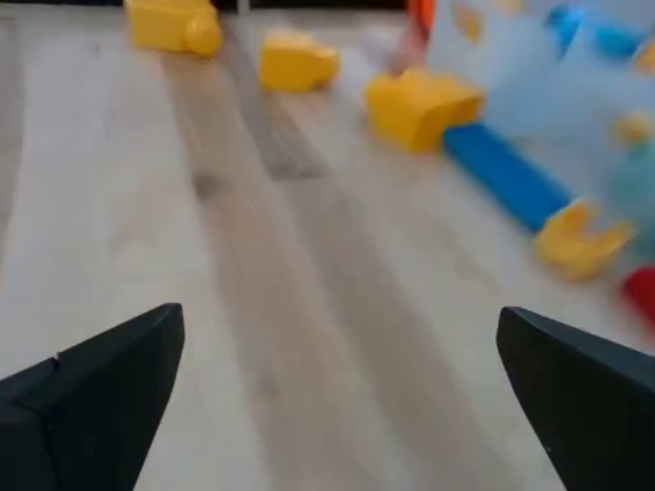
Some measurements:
<question>If a wipe transition reveals the image starting from the left edge, is the gripper revealed before or after the long blue block at <513, 172>?</question>
<answer>before</answer>
<question>Would turning the camera right reduce the error in centring the long blue block at <513, 172>?</question>
<answer>yes</answer>
